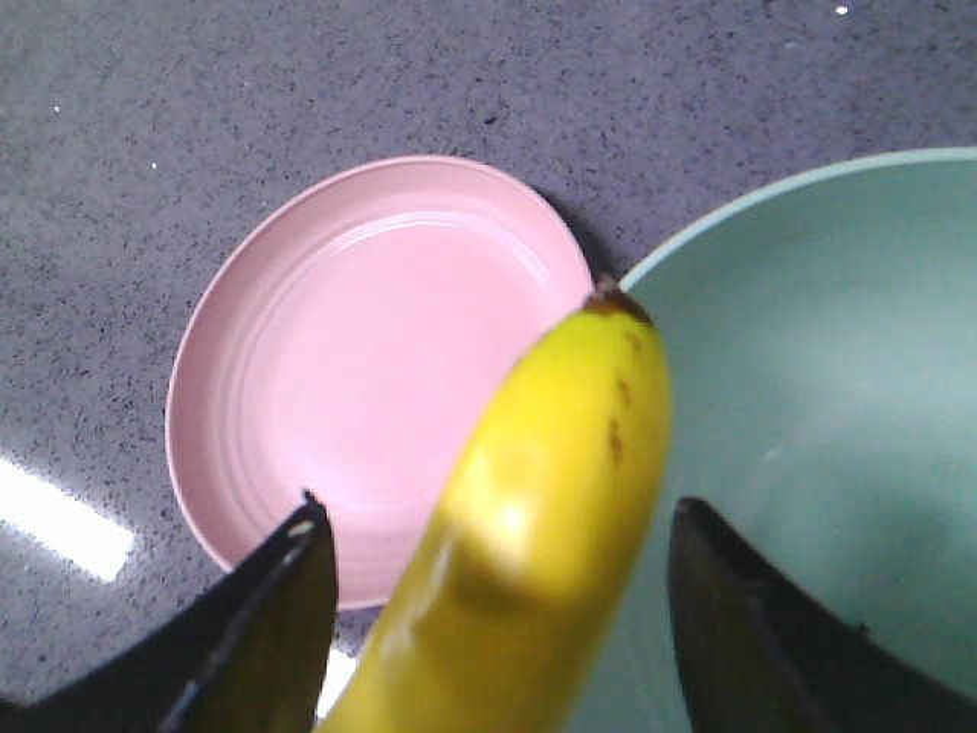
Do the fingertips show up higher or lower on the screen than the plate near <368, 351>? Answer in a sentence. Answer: In the shot, the fingertips appear lower than the plate near <368, 351>.
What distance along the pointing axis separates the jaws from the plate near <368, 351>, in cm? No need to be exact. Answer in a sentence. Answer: Looking down the gripper's axis, the fingertips are behind the plate near <368, 351> by 22 cm.
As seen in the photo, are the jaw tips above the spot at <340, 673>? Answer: Yes.
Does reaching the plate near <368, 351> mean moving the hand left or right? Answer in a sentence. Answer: To center on the plate near <368, 351>, the arm must translate left.
